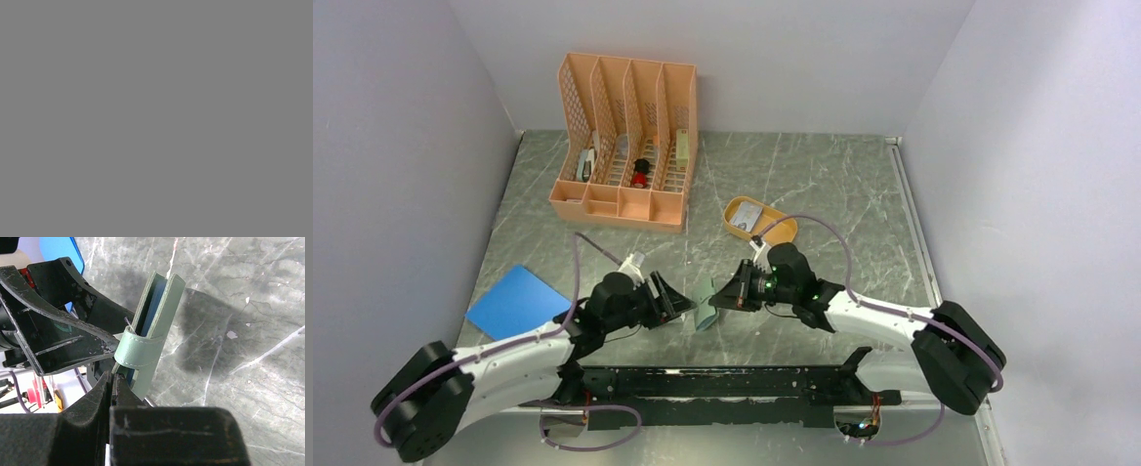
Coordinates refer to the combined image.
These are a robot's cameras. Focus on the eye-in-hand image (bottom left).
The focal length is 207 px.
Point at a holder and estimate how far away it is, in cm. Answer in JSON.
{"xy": [156, 318], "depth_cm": 12.5}
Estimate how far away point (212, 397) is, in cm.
19.2
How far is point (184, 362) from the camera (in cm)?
21.4
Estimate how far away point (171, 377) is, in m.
0.236
